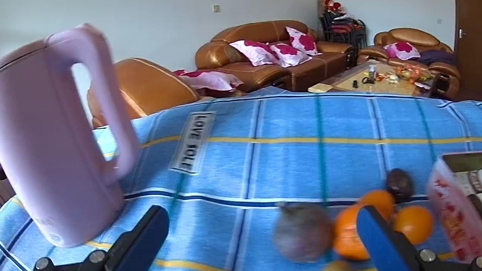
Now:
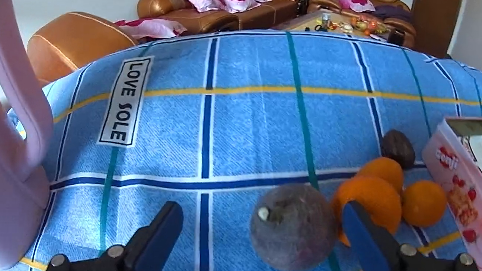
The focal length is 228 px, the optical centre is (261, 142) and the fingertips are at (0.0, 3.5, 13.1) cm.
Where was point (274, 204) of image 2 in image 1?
[287, 211]
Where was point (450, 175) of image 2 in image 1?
[443, 203]
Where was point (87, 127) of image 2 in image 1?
[161, 158]
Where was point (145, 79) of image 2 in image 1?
[208, 128]
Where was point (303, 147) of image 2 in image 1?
[320, 182]
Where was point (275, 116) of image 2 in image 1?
[301, 159]
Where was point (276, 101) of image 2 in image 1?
[303, 149]
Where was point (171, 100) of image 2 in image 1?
[226, 145]
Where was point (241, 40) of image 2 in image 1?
[280, 102]
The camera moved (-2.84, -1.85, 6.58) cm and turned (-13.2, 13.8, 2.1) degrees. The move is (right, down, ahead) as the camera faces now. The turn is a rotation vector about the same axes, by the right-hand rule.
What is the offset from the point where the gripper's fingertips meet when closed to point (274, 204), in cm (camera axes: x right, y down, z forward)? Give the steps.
In image 1: (287, 211)
Lens distortion: small
Without the rotation = (287, 211) rotated by (13.2, -13.8, -2.1) degrees = (233, 156)
Disparity in y = 156 − 204 = -48 px
Pixels from centre = 156 − 142 = 14 px
Depth = (focal length × move down − pixels from centre × move ahead) / disparity = (228 × (-1.85) − 14 × 6.58) / (-48) = (-421.8 − 92.12) / (-48) = -513.92 / (-48) = 10.7 cm
Right of the camera = (x − centre x) × depth / focal length = (274 − 261) × 10.7 / 228 = 0.6 cm
Down from the camera = (y − centre y) × depth / focal length = (204 − 142) × 10.7 / 228 = 2.9 cm
Offset = (right, down, depth) − fingertips = (0.6, 2.9, 10.7) − (0.0, 3.5, 13.1) = (0.6, -0.6, -2.4) cm
Between the fingers? maybe
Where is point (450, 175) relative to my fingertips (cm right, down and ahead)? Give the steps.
In image 1: (443, 203)
Lens distortion: significant, but it mostly cancels in the depth
Without the rotation = (443, 203) rotated by (13.2, -13.8, -2.1) degrees = (364, 140)
Disparity in x = 364 − 450 = -86 px
Pixels from centre = 364 − 261 = 103 px
Depth = (focal length × move right − pixels from centre × move ahead) / disparity = (228 × (-2.84) − 103 × 6.58) / (-86) = (-647.52 − 677.74) / (-86) = -1325.26 / (-86) = 15.4 cm
Right of the camera ≈ 17.3 cm
Down from the camera ≈ 3.0 cm
Offset = (right, down, depth) − fingertips = (17.3, 3.0, 15.4) − (0.0, 3.5, 13.1) = (17.3, -0.5, 2.3) cm
Between the fingers? no
